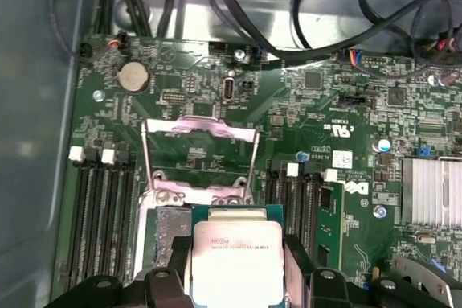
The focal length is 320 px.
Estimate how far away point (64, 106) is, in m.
0.210
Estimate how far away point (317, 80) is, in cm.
22.0
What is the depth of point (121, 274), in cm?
20.5
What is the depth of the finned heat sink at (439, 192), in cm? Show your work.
Actual size: about 4.1 cm
Opposite edges: (437, 226), (442, 161)
Apparent size = sqrt((442 - 437)^2 + (226 - 161)^2) = 65 px
Depth = focal length * actual size / apparent size = 320 * 4.1 / 65 = 20.2 cm
